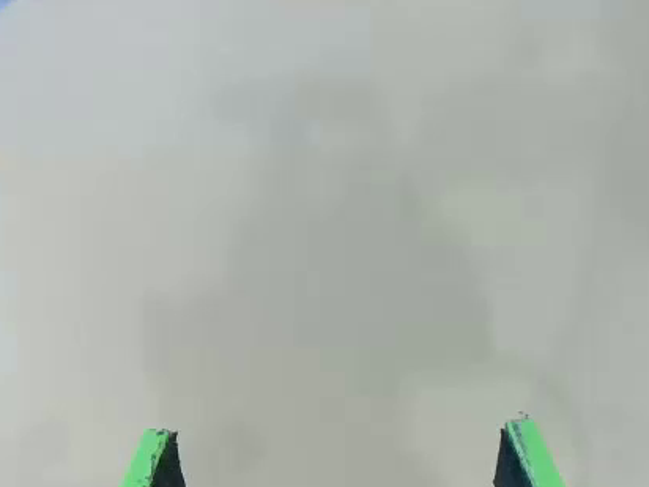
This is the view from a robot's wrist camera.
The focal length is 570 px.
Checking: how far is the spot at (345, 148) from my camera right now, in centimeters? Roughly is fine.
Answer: approximately 27 centimeters
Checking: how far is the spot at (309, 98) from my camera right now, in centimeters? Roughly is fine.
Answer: approximately 28 centimeters
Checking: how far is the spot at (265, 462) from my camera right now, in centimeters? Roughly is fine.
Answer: approximately 25 centimeters
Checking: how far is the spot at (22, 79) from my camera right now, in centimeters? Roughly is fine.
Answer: approximately 31 centimeters
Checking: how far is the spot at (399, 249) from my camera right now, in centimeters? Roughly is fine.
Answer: approximately 26 centimeters
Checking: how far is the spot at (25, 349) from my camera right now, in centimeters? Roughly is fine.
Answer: approximately 27 centimeters
